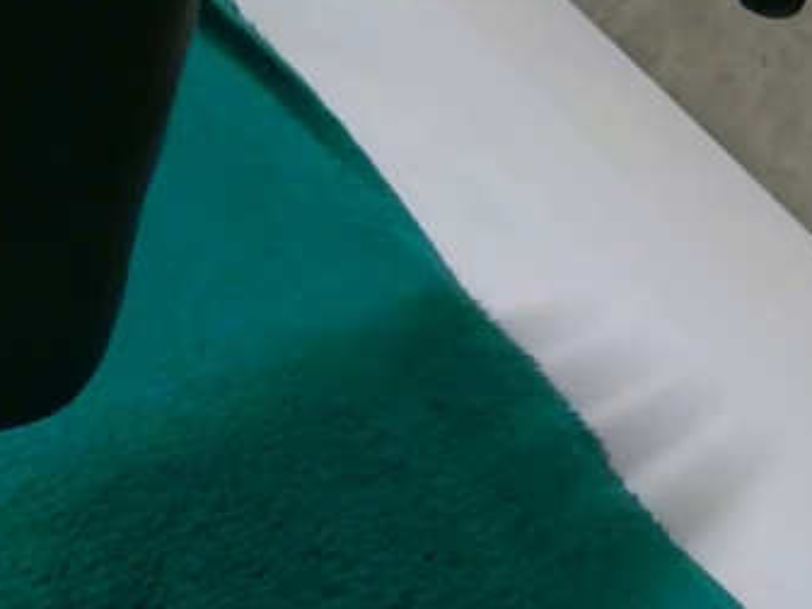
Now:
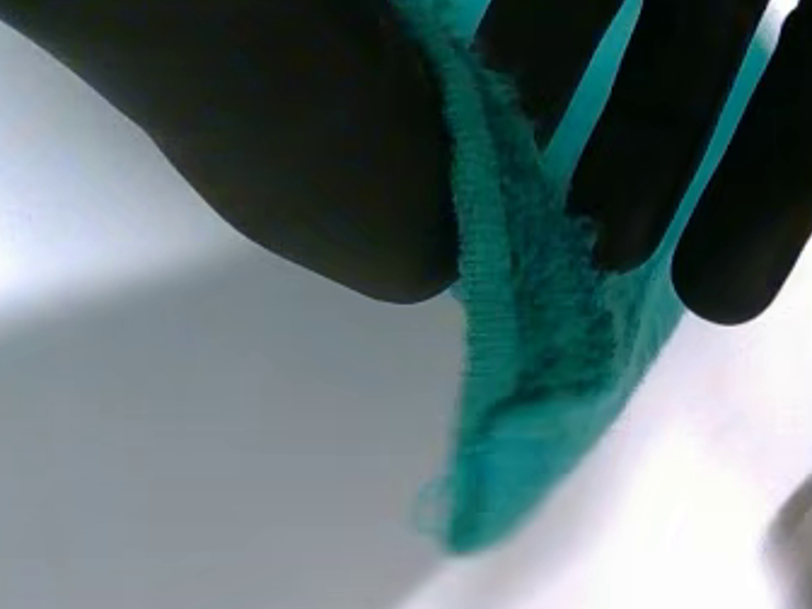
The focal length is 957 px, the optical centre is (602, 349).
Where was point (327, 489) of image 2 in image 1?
out of view
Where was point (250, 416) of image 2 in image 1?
out of view
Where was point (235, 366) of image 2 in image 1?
out of view
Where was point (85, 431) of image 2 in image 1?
out of view
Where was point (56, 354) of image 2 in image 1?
out of view
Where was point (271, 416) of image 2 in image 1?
out of view
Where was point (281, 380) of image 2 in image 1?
out of view
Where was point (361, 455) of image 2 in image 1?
out of view
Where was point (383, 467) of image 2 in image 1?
out of view
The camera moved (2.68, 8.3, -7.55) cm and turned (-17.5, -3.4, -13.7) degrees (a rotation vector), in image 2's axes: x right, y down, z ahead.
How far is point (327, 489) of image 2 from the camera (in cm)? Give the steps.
Same point in image 1: out of view, so can't triangulate
Estimated depth ≈ 20.5 cm
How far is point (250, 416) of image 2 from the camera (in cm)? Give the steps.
Same point in image 1: out of view, so can't triangulate
Estimated depth ≈ 19.8 cm
